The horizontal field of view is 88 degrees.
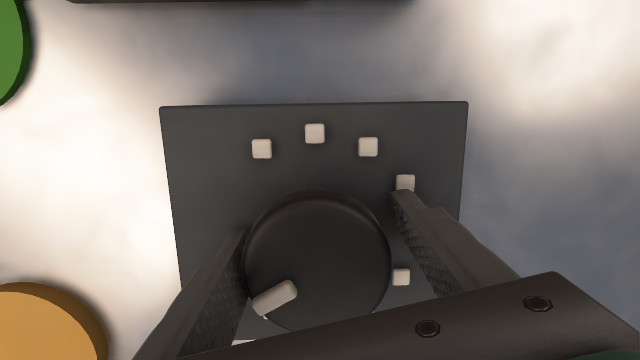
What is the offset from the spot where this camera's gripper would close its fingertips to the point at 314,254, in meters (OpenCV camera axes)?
(-0.004, 0.004, -0.045)

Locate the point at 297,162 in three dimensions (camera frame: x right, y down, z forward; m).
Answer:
(-0.012, -0.009, 0.175)

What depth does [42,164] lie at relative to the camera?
0.224 meters

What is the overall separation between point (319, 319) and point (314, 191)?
2.24 inches

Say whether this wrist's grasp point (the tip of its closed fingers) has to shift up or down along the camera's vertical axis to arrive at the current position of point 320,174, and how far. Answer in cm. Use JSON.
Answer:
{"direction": "up", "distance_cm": 3.1}

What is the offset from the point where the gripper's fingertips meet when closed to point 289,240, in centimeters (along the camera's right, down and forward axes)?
(-1.4, -0.3, -4.6)

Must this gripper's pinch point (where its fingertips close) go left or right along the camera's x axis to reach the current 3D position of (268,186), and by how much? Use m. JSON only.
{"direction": "left", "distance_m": 0.029}

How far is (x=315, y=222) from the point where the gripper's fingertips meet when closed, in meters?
0.049

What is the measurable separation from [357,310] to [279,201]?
5.9 centimetres

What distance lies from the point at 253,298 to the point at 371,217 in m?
0.062

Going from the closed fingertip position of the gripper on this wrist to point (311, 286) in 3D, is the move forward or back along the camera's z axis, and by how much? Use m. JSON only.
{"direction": "back", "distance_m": 0.041}

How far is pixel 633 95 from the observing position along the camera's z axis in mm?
219

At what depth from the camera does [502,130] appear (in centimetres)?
22.3

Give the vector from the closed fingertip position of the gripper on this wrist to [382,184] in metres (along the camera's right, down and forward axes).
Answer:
(0.032, -0.025, -0.005)

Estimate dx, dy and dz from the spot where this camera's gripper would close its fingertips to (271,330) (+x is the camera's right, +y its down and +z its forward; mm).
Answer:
(-31, 63, 15)

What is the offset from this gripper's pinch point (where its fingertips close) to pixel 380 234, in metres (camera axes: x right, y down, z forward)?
(0.024, -0.005, -0.045)

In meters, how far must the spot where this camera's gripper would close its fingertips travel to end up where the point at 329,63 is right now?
0.106

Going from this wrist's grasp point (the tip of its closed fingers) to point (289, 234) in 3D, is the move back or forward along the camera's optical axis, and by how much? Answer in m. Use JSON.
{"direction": "back", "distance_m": 0.047}

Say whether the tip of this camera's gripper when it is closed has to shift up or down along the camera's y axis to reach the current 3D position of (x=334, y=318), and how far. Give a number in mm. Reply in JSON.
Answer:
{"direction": "down", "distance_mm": 34}

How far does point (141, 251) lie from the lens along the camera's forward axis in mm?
240
